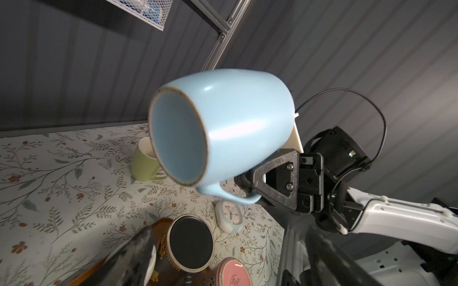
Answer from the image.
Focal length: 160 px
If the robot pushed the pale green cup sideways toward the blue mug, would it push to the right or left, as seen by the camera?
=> Right.
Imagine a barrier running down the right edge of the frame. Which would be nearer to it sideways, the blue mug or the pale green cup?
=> The blue mug.
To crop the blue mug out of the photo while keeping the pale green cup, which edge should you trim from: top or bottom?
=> Top.
